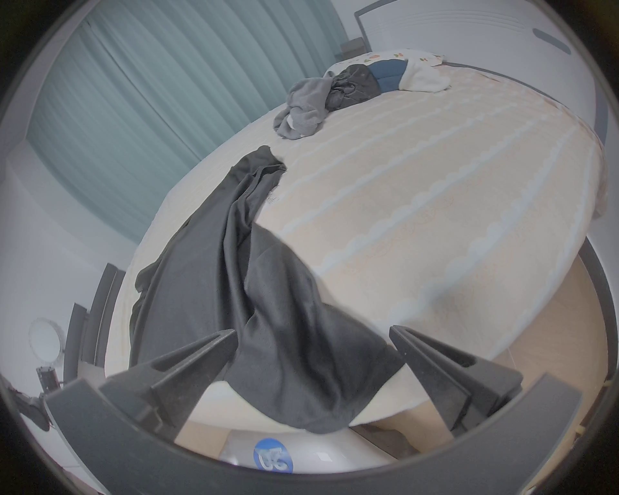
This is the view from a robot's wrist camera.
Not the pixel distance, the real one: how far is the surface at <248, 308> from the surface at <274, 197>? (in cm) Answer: 17.8 cm.
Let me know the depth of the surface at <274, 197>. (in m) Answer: 0.267 m.
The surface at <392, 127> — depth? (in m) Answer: 0.243 m.
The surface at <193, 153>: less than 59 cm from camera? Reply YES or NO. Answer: NO.
